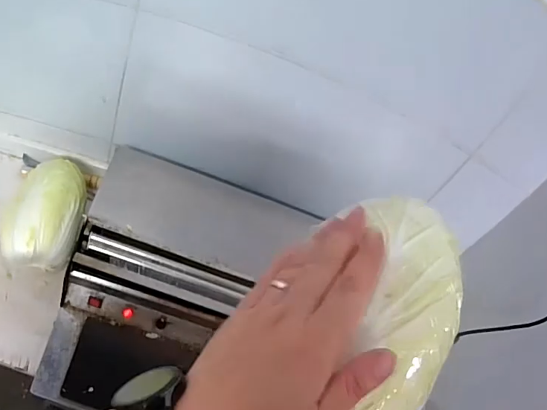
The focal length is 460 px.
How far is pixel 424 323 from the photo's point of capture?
269mm

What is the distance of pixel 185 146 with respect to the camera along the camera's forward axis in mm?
837

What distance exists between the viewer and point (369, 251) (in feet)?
0.91

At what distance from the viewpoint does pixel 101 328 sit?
0.62 metres

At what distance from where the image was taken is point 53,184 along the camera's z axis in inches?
27.39

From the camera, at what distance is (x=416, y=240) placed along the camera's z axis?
11.57 inches

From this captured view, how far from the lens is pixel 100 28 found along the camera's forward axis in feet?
2.59

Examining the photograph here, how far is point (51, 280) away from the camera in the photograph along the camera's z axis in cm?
71.3

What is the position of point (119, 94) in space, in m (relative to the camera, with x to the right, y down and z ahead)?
(-0.270, -0.209, 0.792)

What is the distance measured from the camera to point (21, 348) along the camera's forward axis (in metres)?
0.65

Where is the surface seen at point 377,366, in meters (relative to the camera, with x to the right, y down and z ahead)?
(0.059, 0.082, 0.232)
